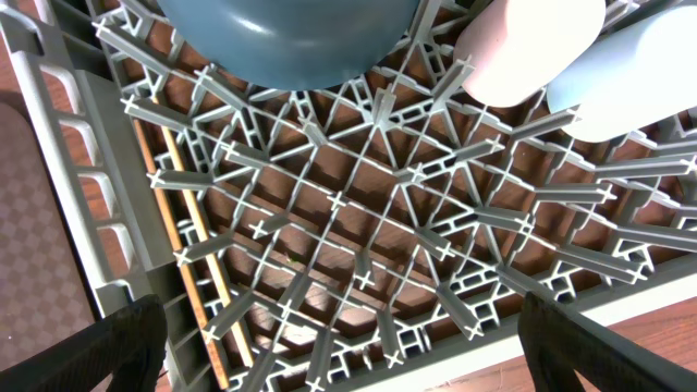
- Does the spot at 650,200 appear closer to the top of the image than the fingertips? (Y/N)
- Y.
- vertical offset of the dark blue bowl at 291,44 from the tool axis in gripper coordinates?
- 6.5 cm up.
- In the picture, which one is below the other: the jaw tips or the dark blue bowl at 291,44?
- The jaw tips.
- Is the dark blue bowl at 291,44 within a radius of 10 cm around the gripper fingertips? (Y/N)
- N.
